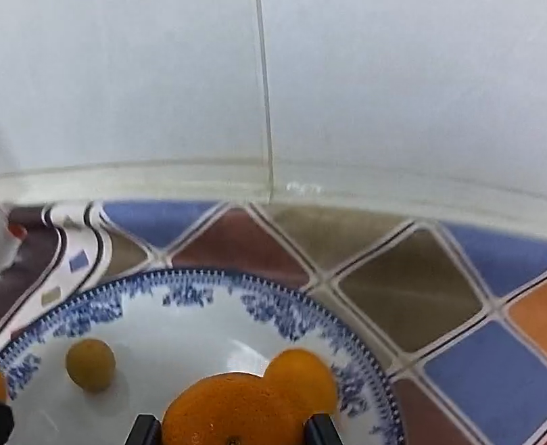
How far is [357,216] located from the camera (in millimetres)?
238

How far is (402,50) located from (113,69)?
0.169 meters

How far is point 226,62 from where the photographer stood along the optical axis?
22.6cm

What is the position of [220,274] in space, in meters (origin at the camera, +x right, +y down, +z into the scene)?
(-0.031, 0.030, 0.240)

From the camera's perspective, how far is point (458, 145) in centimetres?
22.6

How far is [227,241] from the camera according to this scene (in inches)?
9.82

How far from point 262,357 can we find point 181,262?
0.309 ft

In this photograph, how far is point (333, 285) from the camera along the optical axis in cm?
24.6

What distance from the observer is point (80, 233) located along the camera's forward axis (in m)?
0.275

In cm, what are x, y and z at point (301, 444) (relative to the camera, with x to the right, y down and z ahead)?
(0.9, 6.0, 10.3)

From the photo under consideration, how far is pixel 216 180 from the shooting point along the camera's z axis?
0.268m

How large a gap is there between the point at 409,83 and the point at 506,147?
0.227 feet

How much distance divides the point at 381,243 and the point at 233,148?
105mm

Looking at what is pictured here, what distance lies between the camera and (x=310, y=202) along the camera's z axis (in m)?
0.248

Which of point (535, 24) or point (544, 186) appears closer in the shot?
point (535, 24)

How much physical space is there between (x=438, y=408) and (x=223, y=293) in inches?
5.15

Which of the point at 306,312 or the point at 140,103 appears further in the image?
the point at 140,103

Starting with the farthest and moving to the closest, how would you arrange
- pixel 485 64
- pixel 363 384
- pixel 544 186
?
pixel 544 186 > pixel 485 64 > pixel 363 384

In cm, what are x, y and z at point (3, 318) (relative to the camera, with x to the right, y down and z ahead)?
(-18.2, 5.7, 23.3)

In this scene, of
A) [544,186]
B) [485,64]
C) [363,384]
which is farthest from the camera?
[544,186]

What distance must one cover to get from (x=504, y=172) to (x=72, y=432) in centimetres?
27.9

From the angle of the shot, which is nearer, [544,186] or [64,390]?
[64,390]

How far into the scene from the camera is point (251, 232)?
0.808 feet
